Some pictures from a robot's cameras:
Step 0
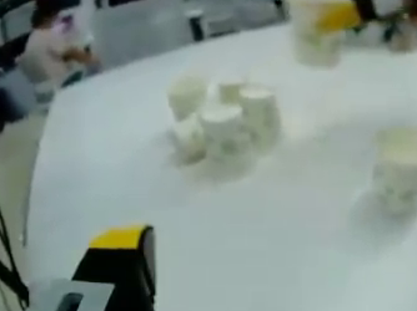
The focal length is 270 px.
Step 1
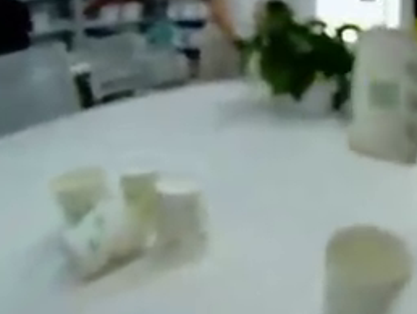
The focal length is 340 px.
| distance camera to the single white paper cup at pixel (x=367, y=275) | 21.4 centimetres |
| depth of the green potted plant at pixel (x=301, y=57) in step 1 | 83.7 centimetres |
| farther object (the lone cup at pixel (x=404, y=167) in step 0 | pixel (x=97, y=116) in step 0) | pixel (x=97, y=116) in step 0 |
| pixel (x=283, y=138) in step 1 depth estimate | 76.5 centimetres |
